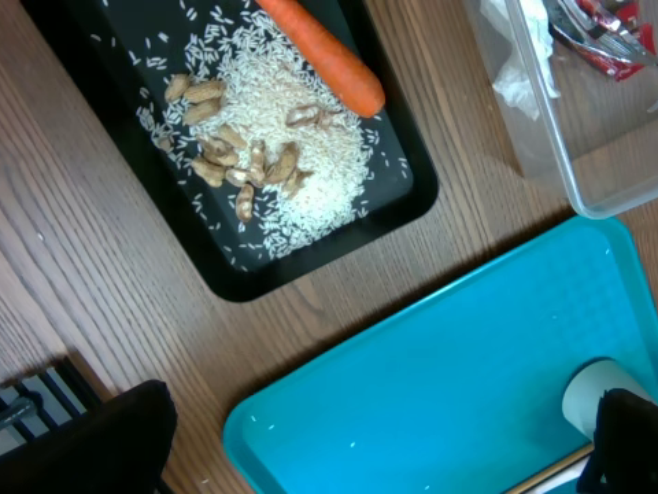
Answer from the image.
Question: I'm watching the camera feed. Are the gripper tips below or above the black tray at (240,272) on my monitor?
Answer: below

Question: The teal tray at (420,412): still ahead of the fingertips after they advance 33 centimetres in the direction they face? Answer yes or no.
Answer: no

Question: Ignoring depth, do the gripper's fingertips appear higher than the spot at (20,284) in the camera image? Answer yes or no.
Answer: no

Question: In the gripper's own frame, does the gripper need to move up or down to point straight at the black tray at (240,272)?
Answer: down

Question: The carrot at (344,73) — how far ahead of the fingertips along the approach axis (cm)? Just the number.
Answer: 26.0

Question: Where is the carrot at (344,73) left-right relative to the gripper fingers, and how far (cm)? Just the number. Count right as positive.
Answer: -2.9

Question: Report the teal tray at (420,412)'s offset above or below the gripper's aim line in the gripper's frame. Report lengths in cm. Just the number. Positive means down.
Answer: 25.9

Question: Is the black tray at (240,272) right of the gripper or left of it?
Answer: left

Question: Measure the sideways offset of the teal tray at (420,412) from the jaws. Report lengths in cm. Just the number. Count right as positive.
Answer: 3.2

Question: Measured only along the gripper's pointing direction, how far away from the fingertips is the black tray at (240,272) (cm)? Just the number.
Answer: 24.3

